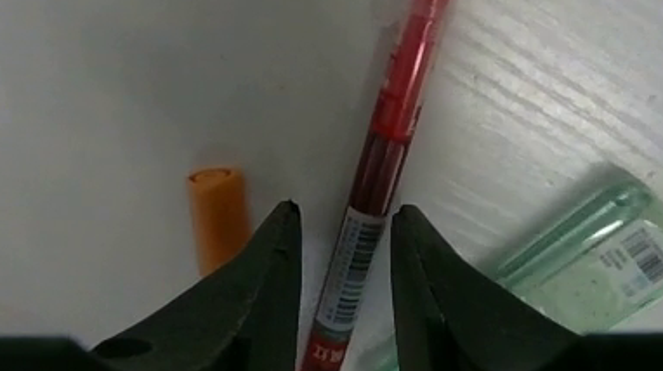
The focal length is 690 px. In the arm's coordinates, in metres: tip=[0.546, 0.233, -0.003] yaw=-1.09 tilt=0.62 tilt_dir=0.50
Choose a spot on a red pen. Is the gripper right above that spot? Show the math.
Red pen: pixel (389, 127)
Where the gripper would land: (345, 210)
Offset right in the picture ≈ 0.010 m
Offset up in the picture ≈ 0.019 m
Picture right, in the arm's axes = (cos(yaw), sin(yaw)) = (cos(-1.09), sin(-1.09)) = (0.462, -0.887)
Picture up, in the arm's axes = (-sin(yaw), cos(yaw)) = (0.887, 0.462)
Move = offset right * picture right + offset up * picture up = 0.010 * (0.462, -0.887) + 0.019 * (0.887, 0.462) = (0.021, 0.000) m
Target = tip + move = (0.546, 0.233) + (0.021, 0.000) = (0.567, 0.233) m
Distance to move = sqrt(0.021^2 + 0.000^2) = 0.021 m
Lined up (within 0.02 m)? 0.021 >= 0.02, so no
